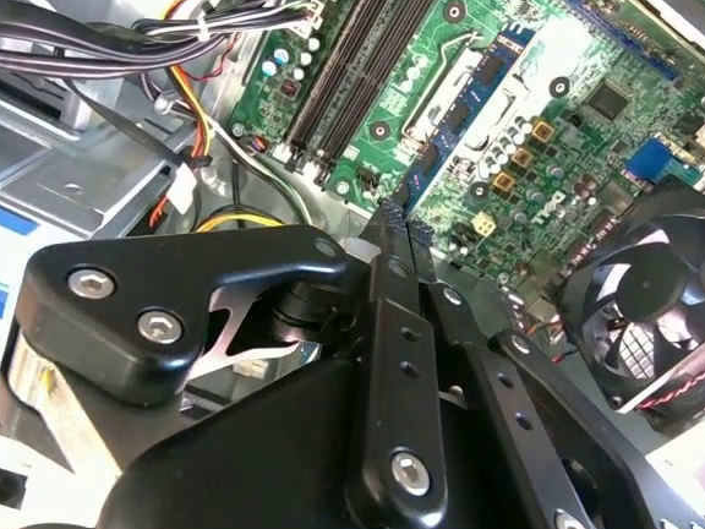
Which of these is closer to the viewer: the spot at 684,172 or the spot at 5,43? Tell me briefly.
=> It looks like the spot at 5,43 is nearer.
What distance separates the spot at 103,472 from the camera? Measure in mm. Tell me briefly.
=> The depth is 65 mm.
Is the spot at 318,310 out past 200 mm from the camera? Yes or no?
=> No
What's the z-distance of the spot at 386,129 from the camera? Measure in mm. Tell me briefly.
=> Its depth is about 290 mm.
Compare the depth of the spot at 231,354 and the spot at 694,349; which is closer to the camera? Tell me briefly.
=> It looks like the spot at 231,354 is nearer.
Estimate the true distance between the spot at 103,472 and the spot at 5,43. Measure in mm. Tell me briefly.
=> About 195 mm, straight-line.
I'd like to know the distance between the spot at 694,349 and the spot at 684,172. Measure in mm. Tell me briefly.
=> approx 128 mm
